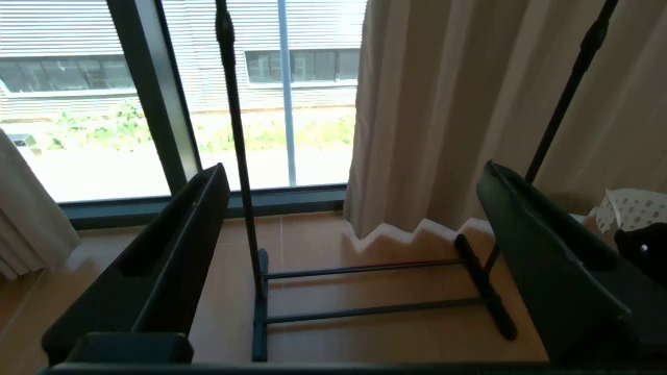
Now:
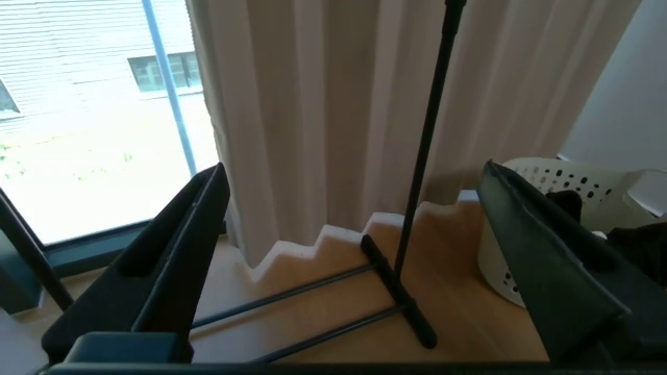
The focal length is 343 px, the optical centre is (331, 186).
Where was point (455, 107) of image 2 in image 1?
[571, 133]
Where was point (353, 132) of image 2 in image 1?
[471, 141]
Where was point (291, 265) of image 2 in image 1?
[389, 245]
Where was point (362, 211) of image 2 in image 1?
[462, 213]
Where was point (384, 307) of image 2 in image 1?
[468, 297]
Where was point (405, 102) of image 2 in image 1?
[523, 122]
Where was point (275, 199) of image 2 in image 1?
[390, 187]
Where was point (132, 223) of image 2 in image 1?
[269, 186]
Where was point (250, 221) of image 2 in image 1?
[368, 200]
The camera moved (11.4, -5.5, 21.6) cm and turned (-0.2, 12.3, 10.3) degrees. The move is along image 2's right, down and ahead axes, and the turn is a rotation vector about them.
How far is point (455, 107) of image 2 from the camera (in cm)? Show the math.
Match in image 1: (571, 133)
Lens distortion: small
With the camera's turn undone = (571, 133) rotated by (0.2, -12.3, -10.3) degrees = (463, 106)
Parallax in x = 463 − 455 = 8 px, too small to triangulate
Estimated depth ≈ 108.8 cm
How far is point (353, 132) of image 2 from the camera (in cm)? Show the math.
Match in image 1: (471, 141)
Lens distortion: small
With the camera's turn undone = (471, 141) rotated by (0.2, -12.3, -10.3) degrees = (382, 126)
Parallax in x = 382 − 353 = 29 px
Pixels from centre = 382 − 331 = 51 px
Depth = (focal length × move right − pixels from centre × move ahead) ÷ parallax = (343 × 11.4 − 51 × 21.6) ÷ 29 = (3910.2 − 1101.6) ÷ 29 = 2808.6 ÷ 29 = 96.8 cm
